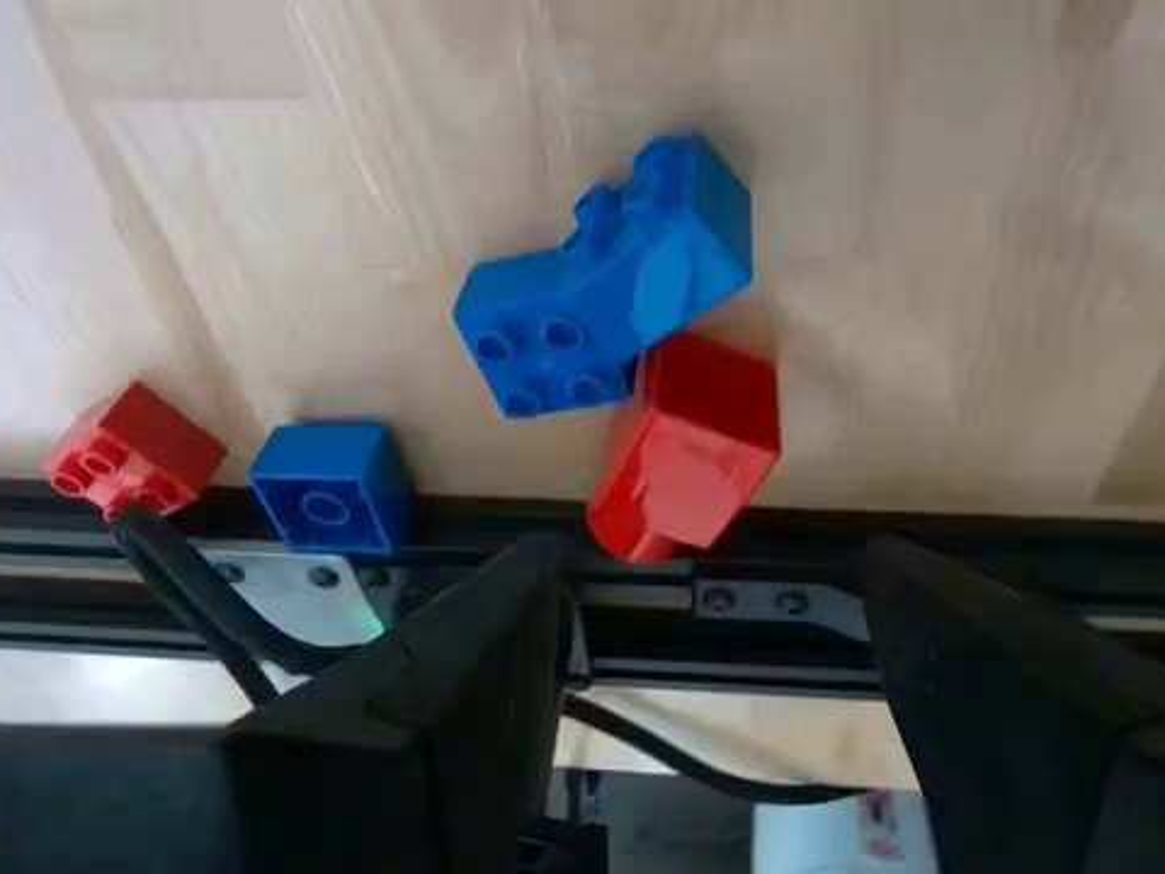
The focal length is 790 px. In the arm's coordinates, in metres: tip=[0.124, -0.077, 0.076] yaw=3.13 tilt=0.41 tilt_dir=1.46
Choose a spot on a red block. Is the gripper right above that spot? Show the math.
Red block: at (695, 433)
Going straight down, the gripper lands at: (704, 255)
Error right in the picture ≈ -0.001 m
Error up in the picture ≈ -0.026 m
Picture right, in the arm's axes = (cos(yaw), sin(yaw)) = (cos(3.13), sin(3.13)) = (-1.000, 0.012)
Picture up, in the arm's axes = (-sin(yaw), cos(yaw)) = (-0.012, -1.000)
Move = error right × picture right + error up × picture up = -0.001 × (-1.000, 0.012) + (-0.026) × (-0.012, -1.000) = (0.001, 0.026) m
Target = tip + move = (0.124, -0.077) + (0.001, 0.026) = (0.125, -0.051) m
Length of the move = √(0.001² + 0.026²) = 0.026 m
Lined up (within 0.02 m)? 0.026 ≥ 0.02, so no
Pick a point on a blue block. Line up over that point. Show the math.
Blue block: at (328, 472)
Going straight down, the gripper lands at: (704, 255)
Error right in the picture ≈ -0.094 m
Error up in the picture ≈ -0.056 m
Picture right, in the arm's axes = (cos(yaw), sin(yaw)) = (cos(3.13), sin(3.13)) = (-1.000, 0.012)
Picture up, in the arm's axes = (-sin(yaw), cos(yaw)) = (-0.012, -1.000)
Move = error right × picture right + error up × picture up = -0.094 × (-1.000, 0.012) + (-0.056) × (-0.012, -1.000) = (0.095, 0.055) m
Target = tip + move = (0.124, -0.077) + (0.095, 0.055) = (0.219, -0.022) m
Length of the move = √(0.095² + 0.055²) = 0.110 m
Lined up before moving (within 0.02 m)? 0.110 ≥ 0.02, so no
